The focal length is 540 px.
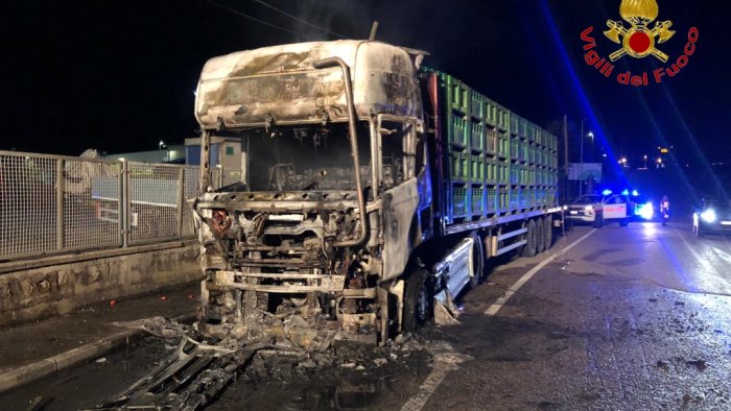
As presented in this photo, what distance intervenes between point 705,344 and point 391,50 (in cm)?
492

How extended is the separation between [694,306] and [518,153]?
16.5 ft

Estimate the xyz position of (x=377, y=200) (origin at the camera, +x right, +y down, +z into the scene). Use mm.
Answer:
(119, -46, 5352)

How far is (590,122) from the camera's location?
2393 inches

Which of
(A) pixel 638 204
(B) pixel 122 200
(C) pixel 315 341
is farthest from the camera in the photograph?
(A) pixel 638 204

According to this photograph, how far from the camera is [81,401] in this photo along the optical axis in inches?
184

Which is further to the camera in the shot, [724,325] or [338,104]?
[724,325]

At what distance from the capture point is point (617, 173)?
250 ft

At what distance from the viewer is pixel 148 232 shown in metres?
8.98

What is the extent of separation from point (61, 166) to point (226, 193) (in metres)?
2.94

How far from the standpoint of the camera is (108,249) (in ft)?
26.6

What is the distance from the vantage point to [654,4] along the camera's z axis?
18391 millimetres

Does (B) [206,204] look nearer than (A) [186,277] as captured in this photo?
Yes

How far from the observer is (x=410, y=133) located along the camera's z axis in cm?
626

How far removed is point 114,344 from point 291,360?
85.7 inches

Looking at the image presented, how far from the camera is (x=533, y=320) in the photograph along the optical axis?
290 inches

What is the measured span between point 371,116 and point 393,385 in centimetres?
265

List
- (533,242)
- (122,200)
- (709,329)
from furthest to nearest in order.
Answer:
(533,242) > (122,200) > (709,329)

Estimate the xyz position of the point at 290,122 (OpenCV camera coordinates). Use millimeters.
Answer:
(-813, -904, 5891)

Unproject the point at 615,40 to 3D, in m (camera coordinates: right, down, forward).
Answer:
(8.41, -5.57, 18.20)

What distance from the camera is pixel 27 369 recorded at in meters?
5.07

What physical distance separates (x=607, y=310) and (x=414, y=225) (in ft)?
12.1

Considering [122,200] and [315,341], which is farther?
[122,200]
